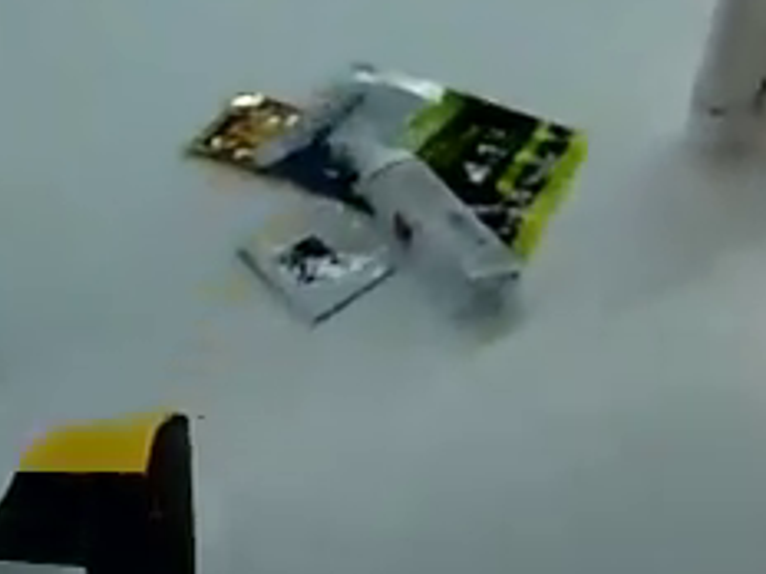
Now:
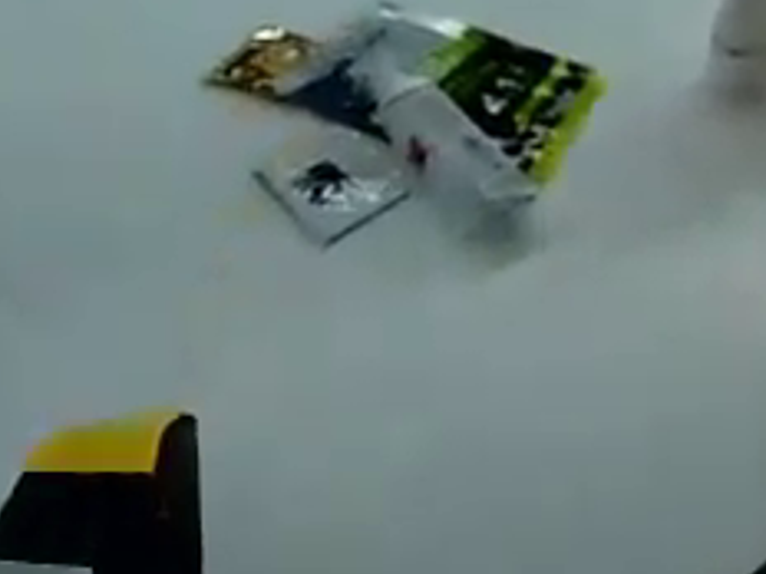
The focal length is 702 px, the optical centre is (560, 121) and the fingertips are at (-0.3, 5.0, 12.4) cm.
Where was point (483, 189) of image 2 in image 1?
[468, 267]
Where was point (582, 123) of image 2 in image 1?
[565, 188]
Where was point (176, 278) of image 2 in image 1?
[166, 358]
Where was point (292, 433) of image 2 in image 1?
[287, 507]
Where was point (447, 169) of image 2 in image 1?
[432, 245]
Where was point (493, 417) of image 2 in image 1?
[489, 492]
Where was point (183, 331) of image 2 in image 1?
[172, 392]
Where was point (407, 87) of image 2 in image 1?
[389, 160]
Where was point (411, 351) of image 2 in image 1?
[404, 429]
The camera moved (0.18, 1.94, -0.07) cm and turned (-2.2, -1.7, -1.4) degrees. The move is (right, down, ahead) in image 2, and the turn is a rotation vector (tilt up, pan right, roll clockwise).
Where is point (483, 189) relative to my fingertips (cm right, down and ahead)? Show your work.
Match in image 1: (468, 267)
Lens distortion: small
Without the rotation = (468, 267) rotated by (2.2, 1.7, 1.4) degrees = (487, 237)
Parallax in y = 237 - 189 = 48 px
Pixels from centre = 237 - 121 = 116 px
Depth = (focal length * move down - pixels from centre * move ahead) / parallax = (702 * 1.94 - 116 * (-0.07)) / 48 = (1361.88 - (-8.12)) / 48 = 1370 / 48 = 28.5 cm
Right of the camera = (x - centre x) * depth / focal length = (483 - 560) * 28.5 / 702 = -3.1 cm
Down from the camera = (y - centre y) * depth / focal length = (189 - 121) * 28.5 / 702 = 2.8 cm
From the fingertips = (right, down, depth) - fingertips = (-3.1, 2.8, 28.5) - (-0.3, 5.0, 12.4) = (-2.8, -2.2, 16.1) cm
Would closing now pinch that exact spot? no
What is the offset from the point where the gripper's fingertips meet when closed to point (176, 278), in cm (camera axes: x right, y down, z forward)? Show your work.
Match in image 1: (166, 358)
Lens distortion: too large to triangulate
Depth by eye ≈ 25.6 cm
Right of the camera ≈ -16.1 cm
Down from the camera ≈ 6.6 cm
From the fingertips = (right, down, depth) - fingertips = (-16.1, 6.6, 25.6) - (-0.3, 5.0, 12.4) = (-15.8, 1.6, 13.2) cm
Would closing now pinch that exact spot? no
